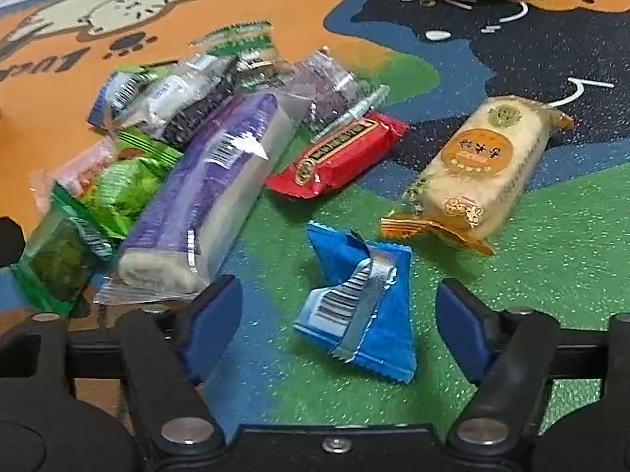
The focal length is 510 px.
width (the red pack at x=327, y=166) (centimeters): 2.3
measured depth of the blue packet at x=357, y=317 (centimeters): 16.3
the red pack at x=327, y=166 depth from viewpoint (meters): 0.228
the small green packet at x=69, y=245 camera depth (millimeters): 204
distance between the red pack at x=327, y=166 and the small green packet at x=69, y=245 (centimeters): 12.5
